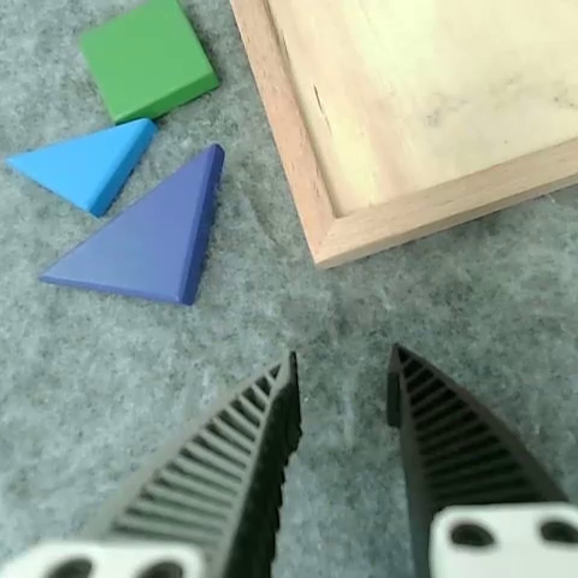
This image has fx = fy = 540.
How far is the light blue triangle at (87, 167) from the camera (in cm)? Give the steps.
True size ≈ 2.4 cm
Opposite edges: (79, 137), (102, 215)
Apparent size = √((102 - 79)² + (215 - 137)²) = 81 px
Depth = focal length × true size / apparent size = 540 × 2.4 / 81 = 16.0 cm
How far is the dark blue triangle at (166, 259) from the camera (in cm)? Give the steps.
True size ≈ 3.2 cm
Opposite edges: (127, 208), (194, 296)
Apparent size = √((194 - 127)² + (296 - 208)²) = 111 px
Depth = focal length × true size / apparent size = 540 × 3.2 / 111 = 15.6 cm
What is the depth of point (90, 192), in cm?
15.6
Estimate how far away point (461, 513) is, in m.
0.076
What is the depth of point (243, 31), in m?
0.156
